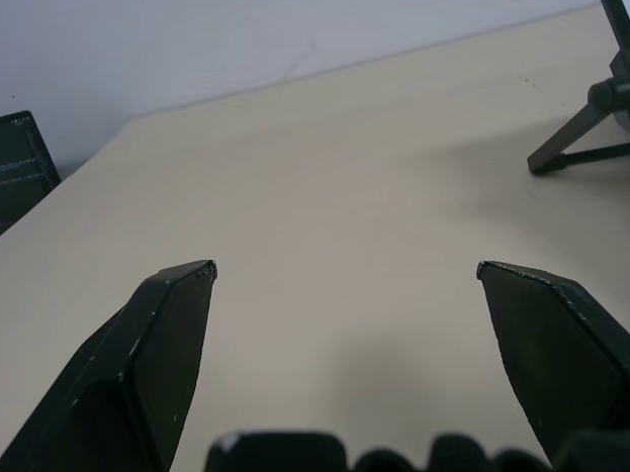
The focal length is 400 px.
Can you tell if point (138, 351) is more than 15 centimetres away from the camera? Write 1 for yes and 0 for no.

0

is the black knob at (610, 98) closer than 40 centimetres to the camera
Write 1 for yes and 0 for no.

1

what is distance of point (515, 347) to the camera
Tell me briefly.

It's 8.5 centimetres away.

Estimate the real-world distance between the black knob at (610, 98) and point (187, 267). Tell me briefly.

Looks like 21.6 centimetres.

Between point (578, 311) and point (597, 373), how far is it? Tell me briefly.

I get 1.0 centimetres.

